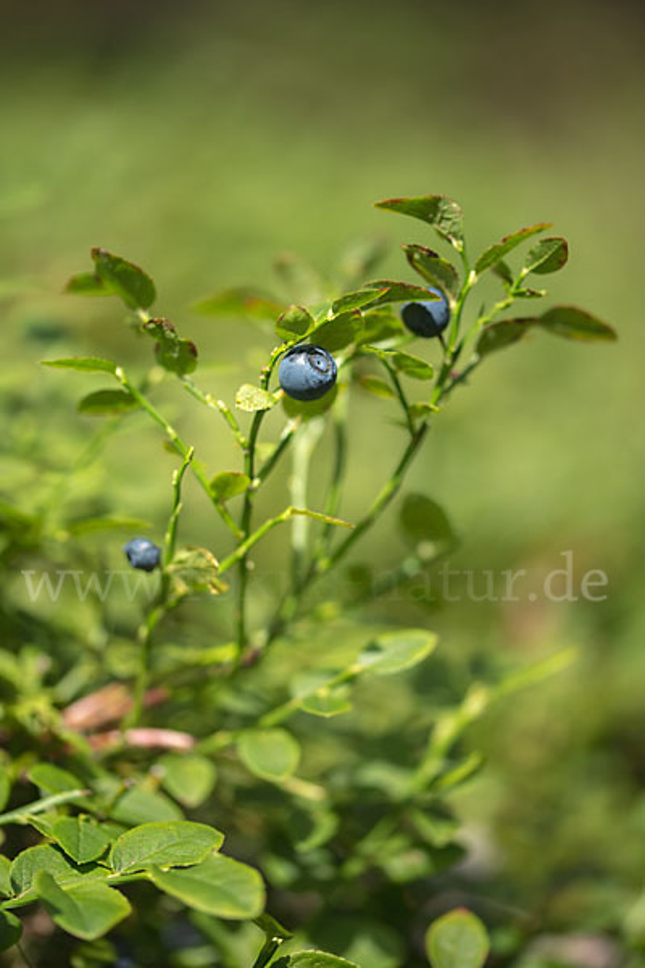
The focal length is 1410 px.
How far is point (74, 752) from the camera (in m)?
0.226
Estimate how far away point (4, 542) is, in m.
0.239
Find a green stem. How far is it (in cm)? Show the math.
Location: (249, 510)
Endpoints: (236, 662), (274, 349)
Apparent size = √((274 − 236)² + (662 − 349)²) = 315 px
Actual size ≈ 4.5 cm
Depth = focal length × actual size ÷ apparent size = 1410 × 4.5 ÷ 315 = 20.1 cm
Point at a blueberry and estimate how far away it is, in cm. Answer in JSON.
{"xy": [307, 371], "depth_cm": 18.7}
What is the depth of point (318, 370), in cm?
18.7
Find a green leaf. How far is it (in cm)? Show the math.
Location: (216, 888)
Endpoints: (152, 876), (263, 896)
Apparent size = √((263 − 152)² + (896 − 876)²) = 113 px
Actual size ≈ 1.4 cm
Depth = focal length × actual size ÷ apparent size = 1410 × 1.4 ÷ 113 = 17.5 cm
